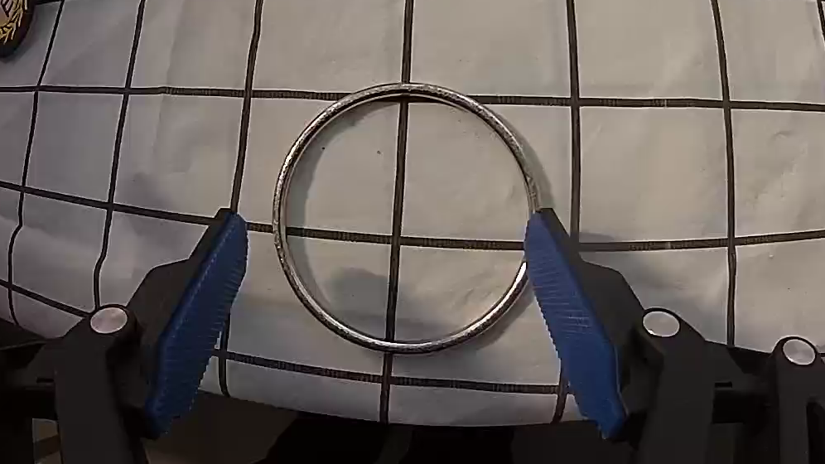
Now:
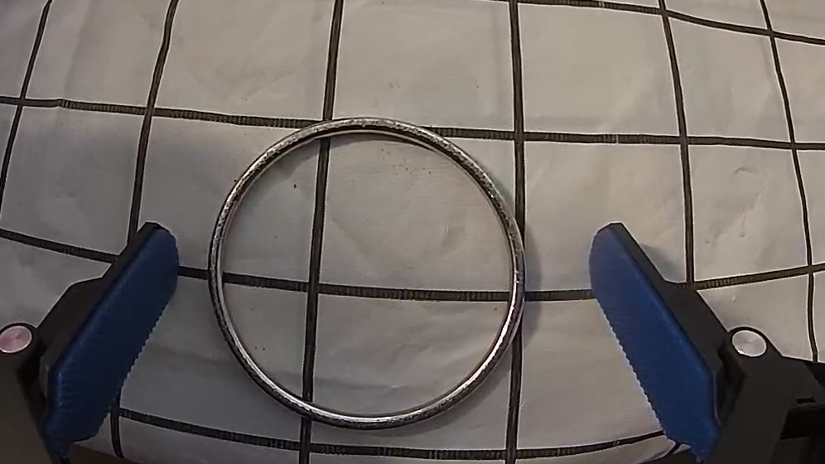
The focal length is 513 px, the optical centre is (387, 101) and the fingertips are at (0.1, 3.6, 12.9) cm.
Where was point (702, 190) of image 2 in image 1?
[744, 152]
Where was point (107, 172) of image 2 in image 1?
[212, 148]
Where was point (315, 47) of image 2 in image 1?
[391, 29]
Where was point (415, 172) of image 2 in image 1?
[483, 137]
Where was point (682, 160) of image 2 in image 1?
[725, 123]
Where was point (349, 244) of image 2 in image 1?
[426, 202]
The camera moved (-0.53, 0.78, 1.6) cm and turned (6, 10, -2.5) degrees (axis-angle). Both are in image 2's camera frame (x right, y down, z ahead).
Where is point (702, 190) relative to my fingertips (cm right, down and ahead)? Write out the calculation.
Match in image 1: (744, 152)
Lens distortion: too large to triangulate
Estimated depth ≈ 11.6 cm
Right of the camera ≈ 8.4 cm
Down from the camera ≈ 2.4 cm
From the fingertips = (right, down, depth) - fingertips = (8.4, 2.4, 11.6) - (0.1, 3.6, 12.9) = (8.3, -1.2, -1.3) cm
If I closed now, would that point be between the fingertips? no
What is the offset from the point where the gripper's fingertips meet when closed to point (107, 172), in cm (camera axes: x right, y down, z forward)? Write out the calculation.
Match in image 1: (212, 148)
Lens distortion: too large to triangulate
Estimated depth ≈ 11.7 cm
Right of the camera ≈ -7.2 cm
Down from the camera ≈ 1.8 cm
From the fingertips = (right, down, depth) - fingertips = (-7.2, 1.8, 11.7) - (0.1, 3.6, 12.9) = (-7.3, -1.8, -1.2) cm
If I closed now, would that point be between the fingertips? no
